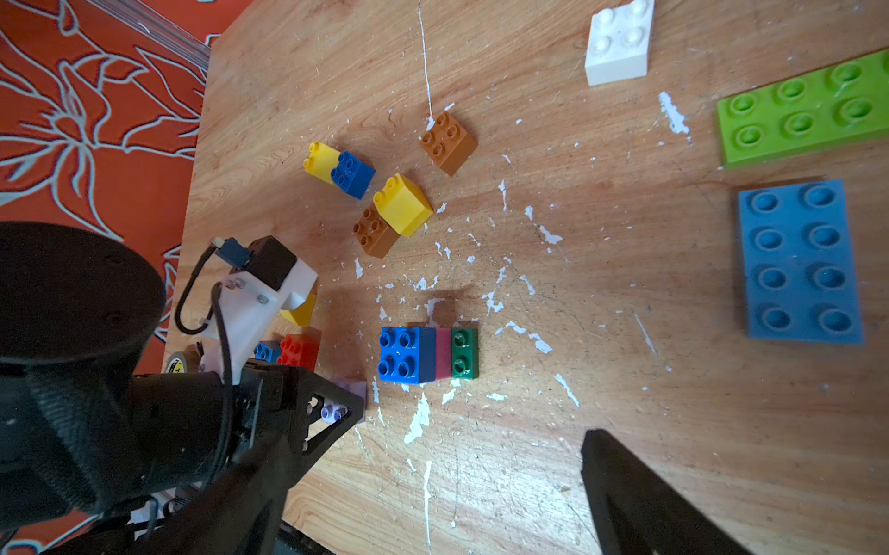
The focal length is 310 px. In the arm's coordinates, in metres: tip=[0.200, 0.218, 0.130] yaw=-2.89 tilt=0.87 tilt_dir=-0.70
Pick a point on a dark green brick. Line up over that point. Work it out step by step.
Dark green brick: pixel (464, 338)
Spot straight below the gripper: (546, 396)
Gap right in the picture ~ -0.049 m
Gap up in the picture ~ 0.032 m
Picture right, in the arm's axes = (cos(yaw), sin(yaw)) = (cos(-2.89), sin(-2.89)) = (-0.969, -0.249)
Picture up, in the arm's axes = (-sin(yaw), cos(yaw)) = (0.249, -0.969)
Move = gap right * picture right + gap up * picture up = -0.049 * (-0.969, -0.249) + 0.032 * (0.249, -0.969) = (0.055, -0.019) m
Target = tip + move = (0.200, 0.218) + (0.055, -0.019) = (0.255, 0.199) m
Distance to move = sqrt(0.055**2 + (-0.019)**2) = 0.058 m
Lined up already (within 0.02 m)? 0.058 >= 0.02, so no
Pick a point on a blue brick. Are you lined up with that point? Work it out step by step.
Blue brick: pixel (801, 284)
Spot straight below the gripper: (546, 396)
Gap right in the picture ~ 0.112 m
Gap up in the picture ~ 0.053 m
Picture right, in the arm's axes = (cos(yaw), sin(yaw)) = (cos(-2.89), sin(-2.89)) = (-0.969, -0.249)
Picture up, in the arm's axes = (-sin(yaw), cos(yaw)) = (0.249, -0.969)
Move = gap right * picture right + gap up * picture up = 0.112 * (-0.969, -0.249) + 0.053 * (0.249, -0.969) = (-0.095, -0.079) m
Target = tip + move = (0.200, 0.218) + (-0.095, -0.079) = (0.105, 0.139) m
Distance to move = sqrt((-0.095)**2 + (-0.079)**2) = 0.124 m
Lined up (within 0.02 m)? 0.124 >= 0.02, so no
